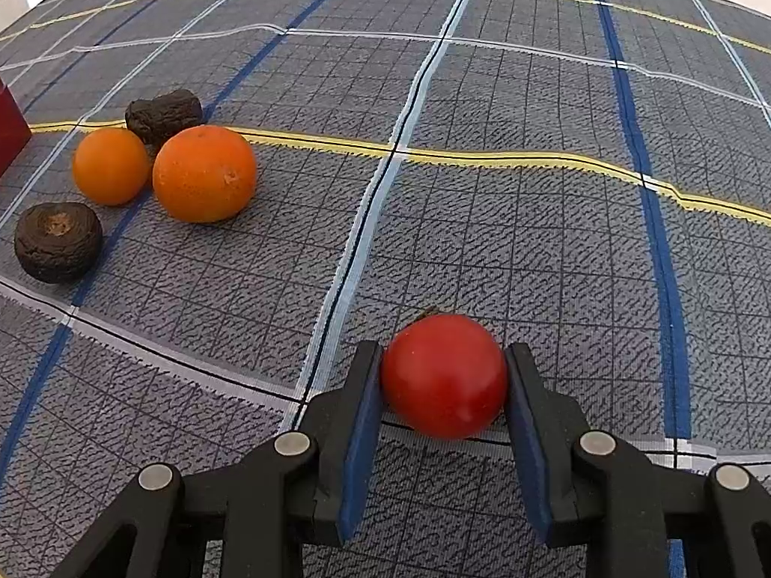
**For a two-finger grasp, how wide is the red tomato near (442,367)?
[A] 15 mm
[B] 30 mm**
[B]

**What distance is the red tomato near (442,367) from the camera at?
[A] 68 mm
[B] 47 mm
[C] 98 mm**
[C]

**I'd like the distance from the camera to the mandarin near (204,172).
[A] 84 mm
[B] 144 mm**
[B]

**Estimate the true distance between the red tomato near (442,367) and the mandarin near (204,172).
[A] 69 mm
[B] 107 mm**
[B]

